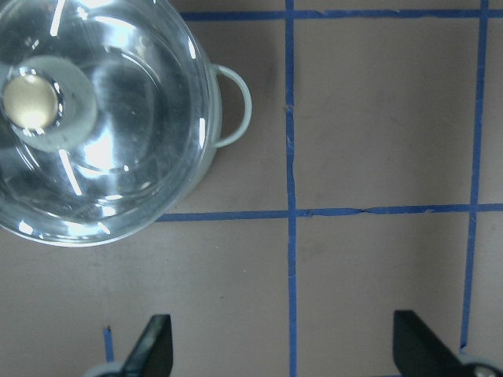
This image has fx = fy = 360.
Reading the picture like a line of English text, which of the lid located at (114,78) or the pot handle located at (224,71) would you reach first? the lid
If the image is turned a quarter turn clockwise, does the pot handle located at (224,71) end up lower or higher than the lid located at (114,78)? lower
